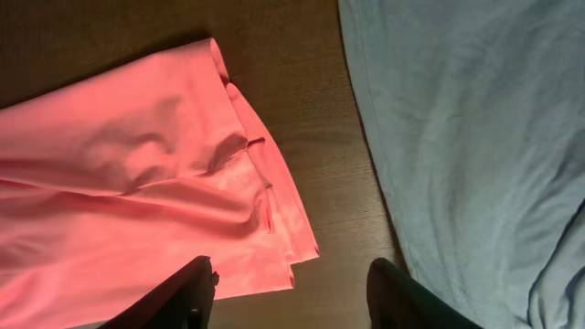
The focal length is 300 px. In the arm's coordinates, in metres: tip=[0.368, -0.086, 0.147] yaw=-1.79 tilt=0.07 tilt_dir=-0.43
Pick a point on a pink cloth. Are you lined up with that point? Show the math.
Pink cloth: pixel (147, 184)
Spot straight below the gripper: (288, 138)
Error right in the image ~ -0.118 m
Error up in the image ~ -0.039 m
Image right, in the arm's axes = (cos(yaw), sin(yaw)) = (cos(-1.79), sin(-1.79)) = (-0.217, -0.976)
Image up, in the arm's axes = (-sin(yaw), cos(yaw)) = (0.976, -0.217)
Move = error right * image right + error up * image up = -0.118 * (-0.217, -0.976) + (-0.039) * (0.976, -0.217) = (-0.012, 0.124) m
Target = tip + move = (0.368, -0.086) + (-0.012, 0.124) = (0.356, 0.038) m
Length of the move = sqrt((-0.012)**2 + 0.124**2) = 0.125 m
Lined up (within 0.02 m)? 0.125 >= 0.02, so no
